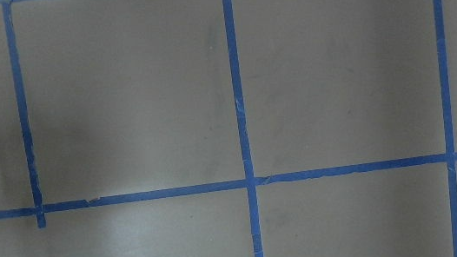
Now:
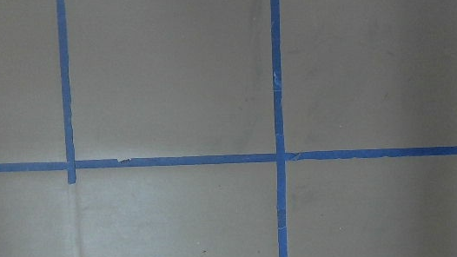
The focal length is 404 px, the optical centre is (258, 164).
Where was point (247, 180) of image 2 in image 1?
[219, 208]
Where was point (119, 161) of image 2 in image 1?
[88, 201]
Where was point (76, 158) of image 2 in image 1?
[44, 202]
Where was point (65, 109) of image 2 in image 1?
[28, 154]
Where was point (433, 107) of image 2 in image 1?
[397, 119]
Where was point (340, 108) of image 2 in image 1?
[305, 129]
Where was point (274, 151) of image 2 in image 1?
[243, 177]
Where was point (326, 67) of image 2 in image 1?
[287, 89]
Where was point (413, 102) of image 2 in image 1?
[377, 117]
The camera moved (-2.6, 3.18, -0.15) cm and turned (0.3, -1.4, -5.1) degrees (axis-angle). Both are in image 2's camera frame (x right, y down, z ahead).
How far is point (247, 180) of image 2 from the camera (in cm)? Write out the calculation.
In image 1: (219, 208)
Lens distortion: small
Corrected for the turn = (219, 208) rotated by (-0.3, 1.4, 5.1) degrees = (225, 207)
Shift in y = 207 − 180 = 27 px
Pixels from centre = 207 − 164 = 43 px
Depth = (focal length × move down − pixels from centre × move ahead) / shift = (404 × 3.18 − 43 × (-0.15)) / 27 = (1284.72 − (-6.45)) / 27 = 1291.17 / 27 = 47.8 cm
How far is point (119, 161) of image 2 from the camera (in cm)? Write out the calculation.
In image 1: (88, 201)
Lens distortion: small
Corrected for the turn = (88, 201) rotated by (-0.3, 1.4, 5.1) degrees = (97, 188)
Shift in y = 188 − 161 = 27 px
Pixels from centre = 188 − 164 = 24 px
Depth = (focal length × move down − pixels from centre × move ahead) / shift = (404 × 3.18 − 24 × (-0.15)) / 27 = (1284.72 − (-3.6)) / 27 = 1288.32 / 27 = 47.7 cm
